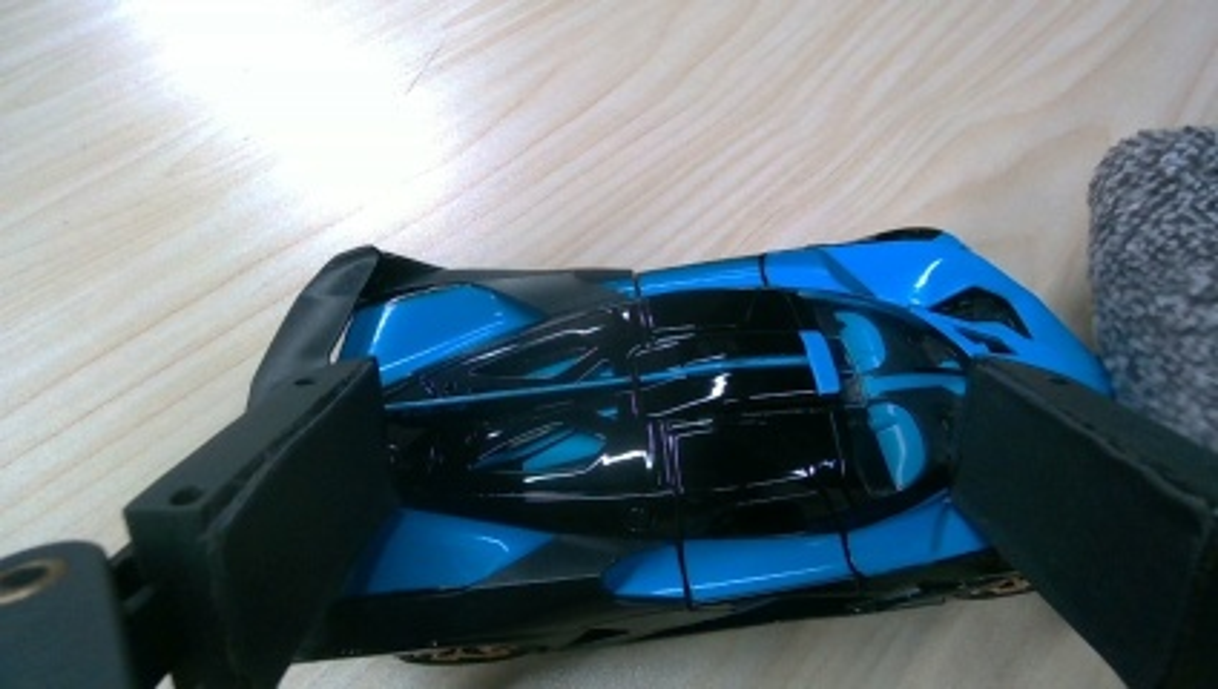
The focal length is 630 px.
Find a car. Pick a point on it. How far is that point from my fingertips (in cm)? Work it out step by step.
Where the fingertips would meet: at (662, 386), depth ≈ 11.4 cm
Car: at (670, 432), depth ≈ 9.3 cm
Forward = object depth − fingertip depth = 9.3 − 11.4 = -2.1 cm
Right of the fingertips ≈ 0.0 cm
Down from the fingertips ≈ 0.6 cm
Distance = √(forward² + right² + down²) = √((-2.1)² + 0.0² + 0.6²) = 2.2 cm
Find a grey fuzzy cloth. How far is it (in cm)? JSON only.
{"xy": [1170, 185], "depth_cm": 10.7}
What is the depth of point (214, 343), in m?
0.144
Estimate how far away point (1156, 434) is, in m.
0.066
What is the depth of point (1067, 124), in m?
0.181
